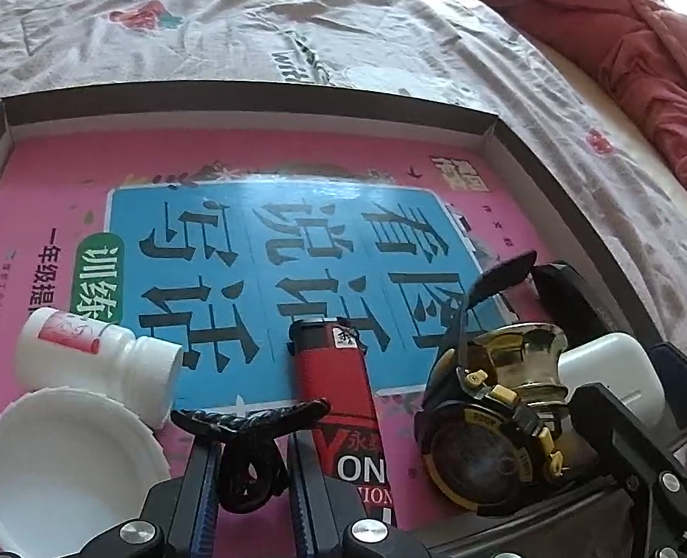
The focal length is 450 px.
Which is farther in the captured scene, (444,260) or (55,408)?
(444,260)

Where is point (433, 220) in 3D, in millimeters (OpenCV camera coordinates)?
(47, -30, 229)

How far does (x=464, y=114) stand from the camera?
27.5 centimetres

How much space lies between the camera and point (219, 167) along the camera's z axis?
0.212 m

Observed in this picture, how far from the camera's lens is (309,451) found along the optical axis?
104 mm

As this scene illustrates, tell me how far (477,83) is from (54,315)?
1.467 feet

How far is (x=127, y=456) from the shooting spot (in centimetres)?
9.8

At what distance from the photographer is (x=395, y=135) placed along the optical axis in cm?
27.2

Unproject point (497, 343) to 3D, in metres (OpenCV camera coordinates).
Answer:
(0.050, 0.019, 0.138)

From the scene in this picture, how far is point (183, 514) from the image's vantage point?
0.244 ft

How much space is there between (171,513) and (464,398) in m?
0.083

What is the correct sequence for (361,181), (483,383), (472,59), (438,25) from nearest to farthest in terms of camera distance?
1. (483,383)
2. (361,181)
3. (472,59)
4. (438,25)

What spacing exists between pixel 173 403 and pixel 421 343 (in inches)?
3.68

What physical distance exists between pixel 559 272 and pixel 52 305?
215 millimetres

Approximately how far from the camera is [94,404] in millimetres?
100

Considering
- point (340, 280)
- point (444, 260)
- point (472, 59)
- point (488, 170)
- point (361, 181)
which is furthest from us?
point (472, 59)

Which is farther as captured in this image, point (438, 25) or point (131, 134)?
point (438, 25)

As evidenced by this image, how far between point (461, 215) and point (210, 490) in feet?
0.648

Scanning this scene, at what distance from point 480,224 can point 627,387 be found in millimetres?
121

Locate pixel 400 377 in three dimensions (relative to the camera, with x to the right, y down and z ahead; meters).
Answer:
(0.021, 0.035, 0.159)

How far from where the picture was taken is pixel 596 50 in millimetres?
734

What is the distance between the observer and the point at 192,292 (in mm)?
158

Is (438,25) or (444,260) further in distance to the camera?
(438,25)
